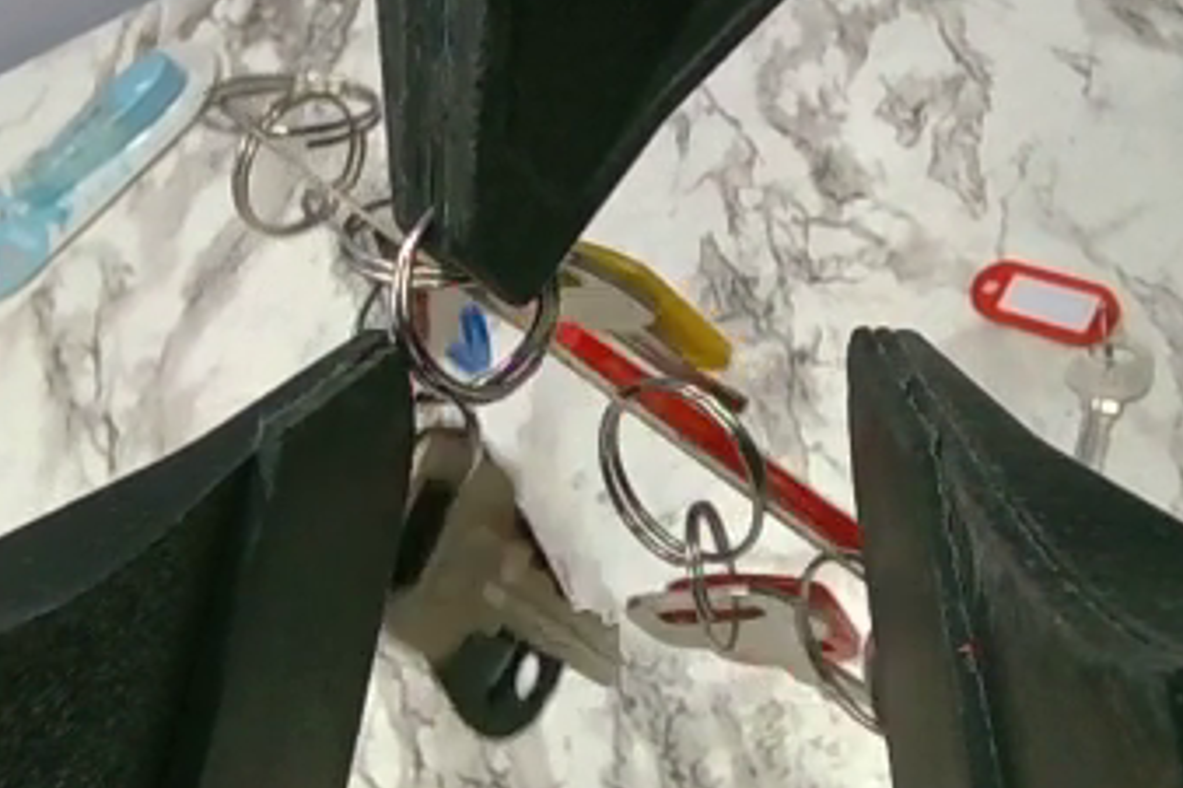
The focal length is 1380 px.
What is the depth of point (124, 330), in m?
0.592
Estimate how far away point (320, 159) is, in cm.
60.8
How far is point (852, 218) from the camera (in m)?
0.484
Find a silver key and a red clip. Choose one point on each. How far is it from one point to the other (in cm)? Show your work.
Silver key: pixel (484, 579), depth ≈ 16.6 cm
Red clip: pixel (1037, 299), depth ≈ 43.8 cm
Offset in the image plane ≈ 13.5 cm
Depth offset = 43.8 - 16.6 = 27.2 cm
Total distance = √(offset in the image plane² + depth offset²) = √(13.5² + 27.2²) = 30.4 cm
